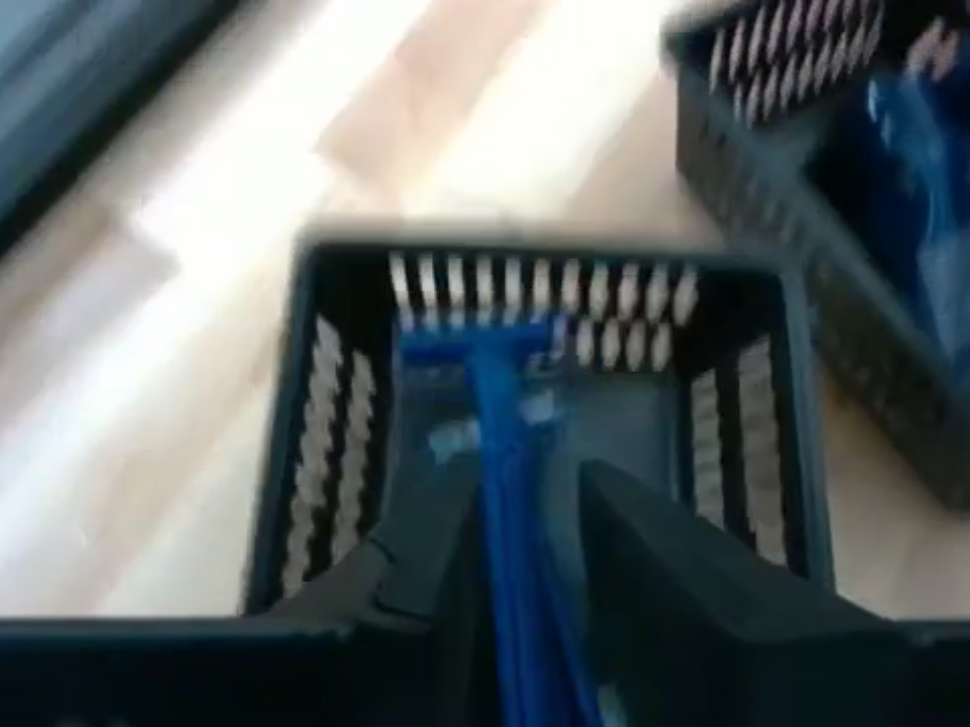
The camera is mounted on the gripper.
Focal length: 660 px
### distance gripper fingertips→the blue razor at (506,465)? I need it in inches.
2.0 inches.

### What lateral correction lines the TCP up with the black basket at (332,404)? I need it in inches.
Left: 1.7 inches.

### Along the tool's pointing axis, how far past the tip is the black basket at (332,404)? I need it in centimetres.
5.0 centimetres.

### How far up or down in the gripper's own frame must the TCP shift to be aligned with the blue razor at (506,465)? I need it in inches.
Down: 0.9 inches.

